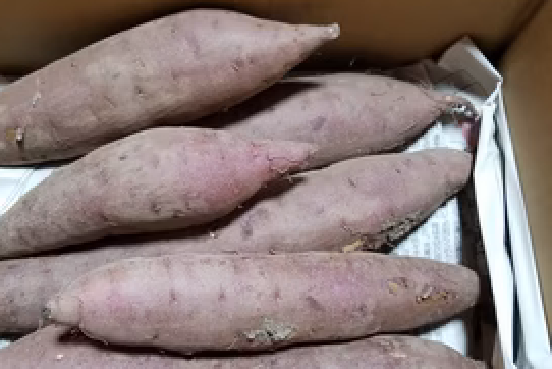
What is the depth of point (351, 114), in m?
0.30
